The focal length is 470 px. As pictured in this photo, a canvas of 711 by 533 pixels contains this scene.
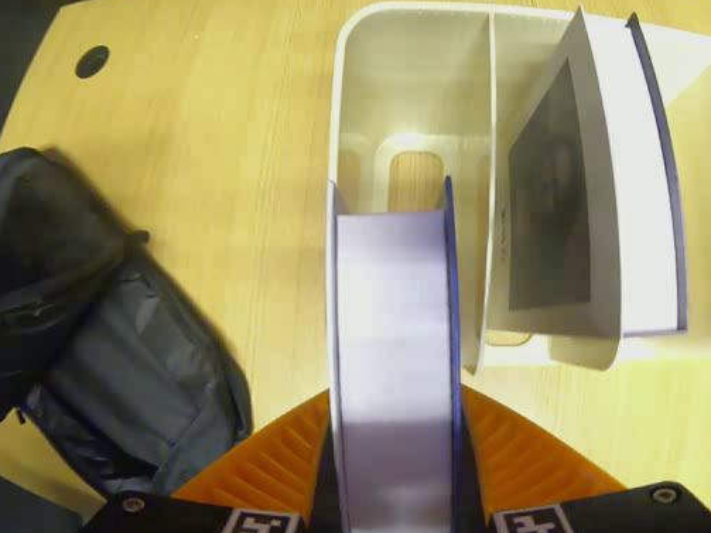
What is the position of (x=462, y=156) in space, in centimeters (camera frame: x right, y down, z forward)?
(9.7, -11.2, 39.0)

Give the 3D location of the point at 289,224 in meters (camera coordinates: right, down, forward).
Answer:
(-0.062, -0.044, 0.420)

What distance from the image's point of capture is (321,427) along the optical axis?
12.5 centimetres

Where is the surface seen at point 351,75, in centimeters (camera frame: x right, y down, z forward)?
(-0.4, -13.0, 25.3)

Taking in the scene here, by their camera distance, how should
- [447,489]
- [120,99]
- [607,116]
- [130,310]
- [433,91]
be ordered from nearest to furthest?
[447,489]
[607,116]
[433,91]
[130,310]
[120,99]

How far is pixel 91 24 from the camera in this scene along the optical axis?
1.666ft

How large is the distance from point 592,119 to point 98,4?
72.5 cm

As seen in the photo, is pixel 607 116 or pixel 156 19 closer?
pixel 607 116

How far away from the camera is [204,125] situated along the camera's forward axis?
0.449m

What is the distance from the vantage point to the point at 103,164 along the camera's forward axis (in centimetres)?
46.7

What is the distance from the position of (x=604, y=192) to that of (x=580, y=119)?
1.93 inches

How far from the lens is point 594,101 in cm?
16.2

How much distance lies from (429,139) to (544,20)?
19.2 cm

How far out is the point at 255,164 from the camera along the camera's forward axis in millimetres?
433

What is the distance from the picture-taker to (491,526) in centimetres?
6.9

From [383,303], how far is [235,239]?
1.070 feet

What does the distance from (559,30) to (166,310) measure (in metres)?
0.412

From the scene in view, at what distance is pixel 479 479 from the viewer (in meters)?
0.092

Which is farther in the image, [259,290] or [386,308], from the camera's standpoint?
[259,290]

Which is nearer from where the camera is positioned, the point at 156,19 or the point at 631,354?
the point at 631,354

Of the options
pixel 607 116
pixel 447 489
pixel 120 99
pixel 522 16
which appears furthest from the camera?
pixel 120 99

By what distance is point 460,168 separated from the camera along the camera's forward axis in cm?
39.1

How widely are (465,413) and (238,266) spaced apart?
1.098 feet
